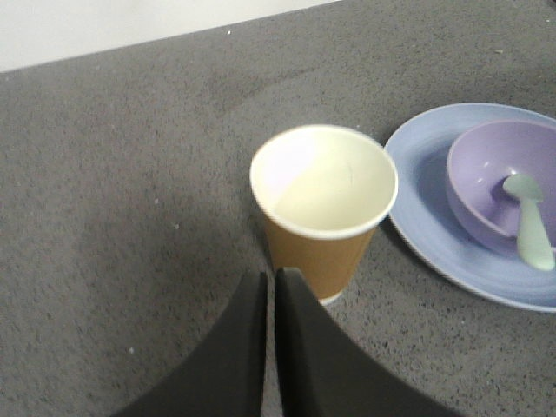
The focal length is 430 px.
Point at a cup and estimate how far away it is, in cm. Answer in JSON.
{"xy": [323, 178], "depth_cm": 31.6}
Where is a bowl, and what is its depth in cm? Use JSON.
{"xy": [497, 149], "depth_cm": 39.6}
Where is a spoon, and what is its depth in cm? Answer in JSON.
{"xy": [533, 243], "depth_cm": 29.8}
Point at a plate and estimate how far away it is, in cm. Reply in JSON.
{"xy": [418, 147], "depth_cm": 41.5}
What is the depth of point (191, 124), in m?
0.474
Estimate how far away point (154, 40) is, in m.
0.585
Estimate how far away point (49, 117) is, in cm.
48.9
